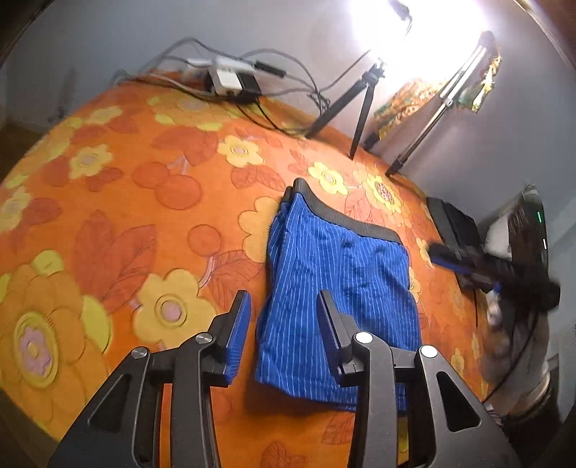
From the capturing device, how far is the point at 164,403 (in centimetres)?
10.6

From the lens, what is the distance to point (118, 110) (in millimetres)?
236

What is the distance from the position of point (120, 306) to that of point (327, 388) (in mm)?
173

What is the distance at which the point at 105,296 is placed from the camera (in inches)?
4.98

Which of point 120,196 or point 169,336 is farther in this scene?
point 120,196

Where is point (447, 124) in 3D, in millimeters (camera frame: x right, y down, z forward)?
(442, -309, 415)

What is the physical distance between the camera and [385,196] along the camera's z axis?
1.353ft

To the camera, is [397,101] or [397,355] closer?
[397,355]

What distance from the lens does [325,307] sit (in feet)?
0.33

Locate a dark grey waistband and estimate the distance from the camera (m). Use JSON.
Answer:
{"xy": [343, 220], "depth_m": 0.280}

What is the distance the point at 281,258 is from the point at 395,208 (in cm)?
32.1

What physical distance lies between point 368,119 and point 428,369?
550 mm

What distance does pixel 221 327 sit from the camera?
0.09 m

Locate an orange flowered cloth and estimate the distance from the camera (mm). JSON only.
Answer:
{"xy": [126, 201], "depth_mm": 175}

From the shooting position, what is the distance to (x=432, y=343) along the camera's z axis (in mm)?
252

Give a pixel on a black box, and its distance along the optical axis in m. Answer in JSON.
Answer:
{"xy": [453, 223], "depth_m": 0.481}

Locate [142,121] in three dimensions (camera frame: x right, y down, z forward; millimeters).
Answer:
(-210, -174, 243)

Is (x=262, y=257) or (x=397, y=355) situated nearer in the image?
(x=397, y=355)

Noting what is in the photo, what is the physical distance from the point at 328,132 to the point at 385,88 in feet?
0.60

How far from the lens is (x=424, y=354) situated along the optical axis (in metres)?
0.06
